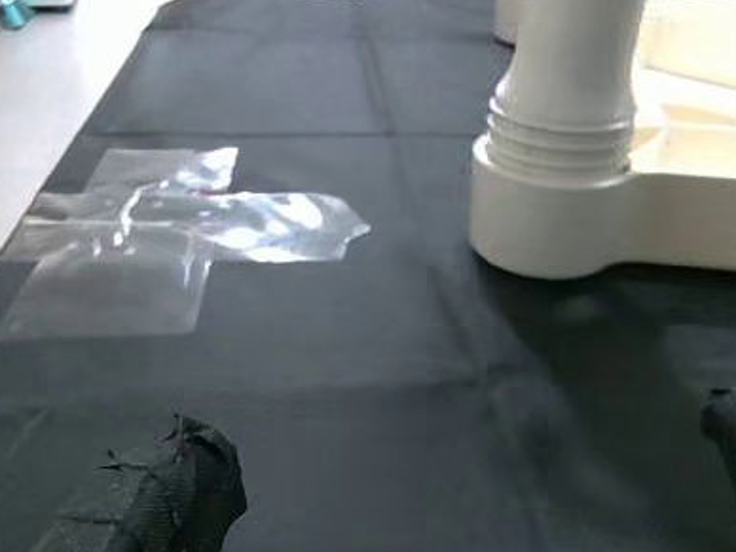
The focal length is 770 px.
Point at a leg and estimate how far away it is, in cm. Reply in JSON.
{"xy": [551, 162], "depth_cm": 22.1}
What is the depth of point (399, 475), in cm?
16.2
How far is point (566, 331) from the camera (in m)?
0.21
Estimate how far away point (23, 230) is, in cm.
24.3
